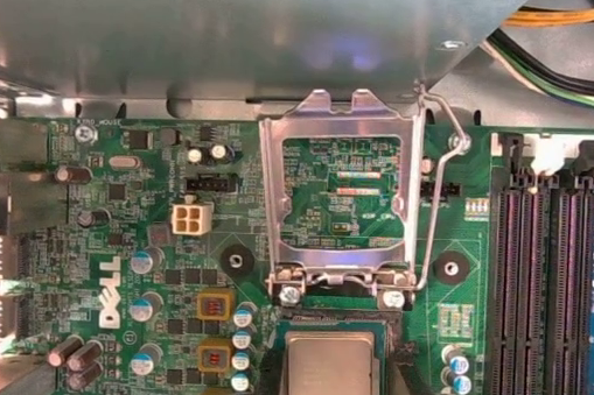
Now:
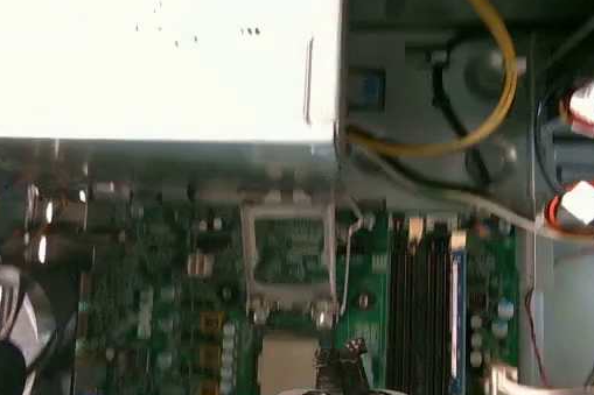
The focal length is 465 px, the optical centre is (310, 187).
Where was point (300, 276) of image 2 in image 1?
[352, 233]
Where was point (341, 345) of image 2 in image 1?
[414, 337]
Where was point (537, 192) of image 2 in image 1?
out of view
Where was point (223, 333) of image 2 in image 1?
[233, 323]
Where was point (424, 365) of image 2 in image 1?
[547, 364]
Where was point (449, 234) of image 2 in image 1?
out of view
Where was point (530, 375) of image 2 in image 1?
out of view
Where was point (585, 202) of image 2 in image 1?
out of view
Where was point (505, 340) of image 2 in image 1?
out of view
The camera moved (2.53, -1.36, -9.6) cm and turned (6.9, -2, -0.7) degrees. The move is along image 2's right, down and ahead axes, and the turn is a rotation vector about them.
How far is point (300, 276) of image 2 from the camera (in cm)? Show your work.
In image 1: (352, 233)
Lens distortion: small
Without the rotation = (352, 233) rotated by (-6.9, 2, 0.7) degrees = (369, 291)
Parallax in x = 369 − 300 = 69 px
Pixels from centre = 369 − 310 = 59 px
Depth = (focal length × move right − pixels from centre × move ahead) / parallax = (465 × 2.53 − 59 × (-9.6)) / 69 = (1176.45 − (-566.4)) / 69 = 1742.85 / 69 = 25.3 cm
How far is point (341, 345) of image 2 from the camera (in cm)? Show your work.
In image 1: (414, 337)
Lens distortion: small
Without the rotation = (414, 337) rotated by (-6.9, 2, 0.7) degrees = (434, 405)
Parallax in x = 434 − 341 = 93 px
Pixels from centre = 434 − 310 = 124 px
Depth = (focal length × move right − pixels from centre × move ahead) / parallax = (465 × 2.53 − 124 × (-9.6)) / 93 = (1176.45 − (-1190.4)) / 93 = 2366.85 / 93 = 25.4 cm
